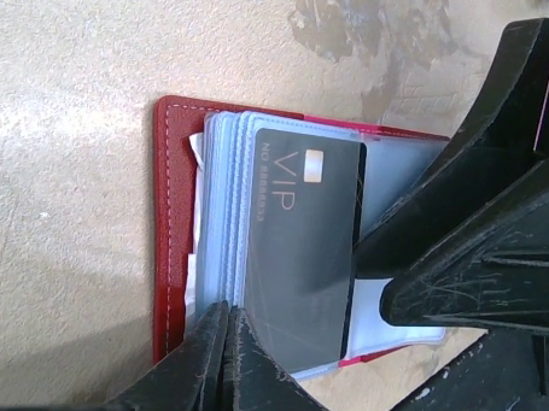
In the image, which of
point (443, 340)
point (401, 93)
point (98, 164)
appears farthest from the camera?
point (443, 340)

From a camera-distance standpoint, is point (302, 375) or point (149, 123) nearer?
point (149, 123)

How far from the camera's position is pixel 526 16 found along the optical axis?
0.34 meters

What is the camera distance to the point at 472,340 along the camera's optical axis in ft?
0.98

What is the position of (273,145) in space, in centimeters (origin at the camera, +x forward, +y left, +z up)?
(15.0, 0.1, 1.9)

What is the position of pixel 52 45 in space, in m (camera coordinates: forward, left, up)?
(0.121, 0.057, 0.041)

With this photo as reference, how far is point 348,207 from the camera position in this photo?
0.18m

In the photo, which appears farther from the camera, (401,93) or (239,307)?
(401,93)

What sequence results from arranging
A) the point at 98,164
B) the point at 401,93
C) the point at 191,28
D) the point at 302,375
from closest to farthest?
the point at 98,164
the point at 191,28
the point at 302,375
the point at 401,93

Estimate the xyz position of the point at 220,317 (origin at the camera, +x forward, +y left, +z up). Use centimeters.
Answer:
(12.8, 1.5, -3.1)

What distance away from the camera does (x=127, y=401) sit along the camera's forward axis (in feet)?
0.24

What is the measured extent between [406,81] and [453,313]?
0.13 meters

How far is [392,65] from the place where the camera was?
8.97 inches

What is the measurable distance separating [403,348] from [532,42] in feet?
0.50

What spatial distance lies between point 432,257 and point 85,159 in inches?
4.29

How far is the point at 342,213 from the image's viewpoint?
0.18m

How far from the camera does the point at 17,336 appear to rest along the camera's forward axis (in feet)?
0.37

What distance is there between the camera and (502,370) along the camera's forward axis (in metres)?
0.33

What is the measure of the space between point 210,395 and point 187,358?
1.9 centimetres

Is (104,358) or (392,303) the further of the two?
(392,303)

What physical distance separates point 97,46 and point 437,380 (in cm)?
24.4

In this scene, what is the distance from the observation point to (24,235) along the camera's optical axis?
11.5cm
